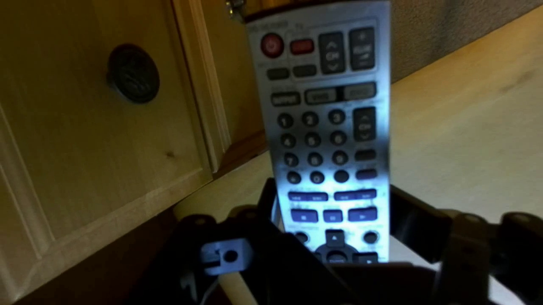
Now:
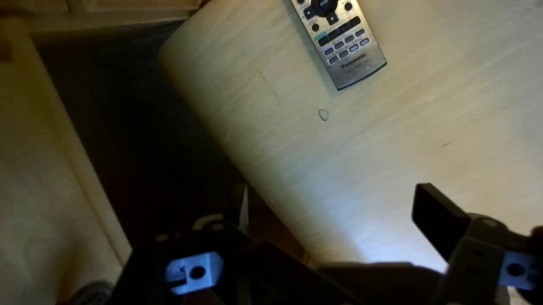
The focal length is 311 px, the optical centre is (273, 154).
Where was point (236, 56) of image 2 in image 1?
hidden
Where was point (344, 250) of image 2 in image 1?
out of view
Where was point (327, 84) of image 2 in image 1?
hidden
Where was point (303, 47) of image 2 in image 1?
hidden
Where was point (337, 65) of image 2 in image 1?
hidden
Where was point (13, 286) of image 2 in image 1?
out of view
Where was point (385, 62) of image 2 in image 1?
hidden
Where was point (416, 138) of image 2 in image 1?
out of view
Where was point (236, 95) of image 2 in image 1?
hidden
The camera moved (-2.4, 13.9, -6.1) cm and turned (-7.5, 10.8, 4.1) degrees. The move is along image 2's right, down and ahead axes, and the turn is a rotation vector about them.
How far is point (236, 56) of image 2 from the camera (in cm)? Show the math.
In image 1: hidden, so can't triangulate
Depth ≈ 32.6 cm
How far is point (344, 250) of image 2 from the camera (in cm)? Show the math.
In image 1: out of view, so can't triangulate
Depth ≈ 40.7 cm
